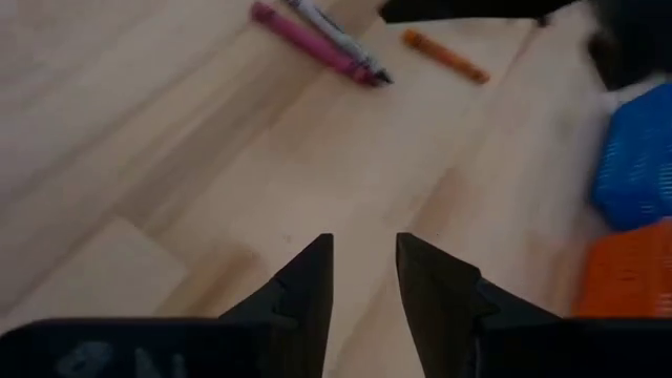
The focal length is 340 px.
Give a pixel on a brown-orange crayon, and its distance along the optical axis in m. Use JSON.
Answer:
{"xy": [446, 58], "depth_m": 0.269}

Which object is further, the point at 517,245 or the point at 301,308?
the point at 517,245

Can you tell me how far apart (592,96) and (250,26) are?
36.2 centimetres

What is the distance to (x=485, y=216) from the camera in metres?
0.258

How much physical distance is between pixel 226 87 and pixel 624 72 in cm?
17.8

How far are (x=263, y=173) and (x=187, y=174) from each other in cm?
3.9

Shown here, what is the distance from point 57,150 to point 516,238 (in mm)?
297

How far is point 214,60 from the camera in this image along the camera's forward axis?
18.9cm

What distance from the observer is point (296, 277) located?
7.4 cm

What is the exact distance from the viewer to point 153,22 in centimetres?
17.8

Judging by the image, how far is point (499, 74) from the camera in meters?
0.297

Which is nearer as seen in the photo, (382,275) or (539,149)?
(382,275)

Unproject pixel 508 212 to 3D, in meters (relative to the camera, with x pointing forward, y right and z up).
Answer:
(0.271, 0.136, -0.016)

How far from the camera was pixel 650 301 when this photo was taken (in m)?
0.238

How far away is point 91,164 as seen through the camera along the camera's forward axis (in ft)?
0.509

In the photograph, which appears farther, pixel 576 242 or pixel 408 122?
pixel 576 242

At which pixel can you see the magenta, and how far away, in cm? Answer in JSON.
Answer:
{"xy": [310, 42], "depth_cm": 21.4}

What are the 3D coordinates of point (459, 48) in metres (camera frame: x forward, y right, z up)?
(0.280, 0.100, 0.119)

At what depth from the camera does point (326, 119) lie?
21.3 centimetres
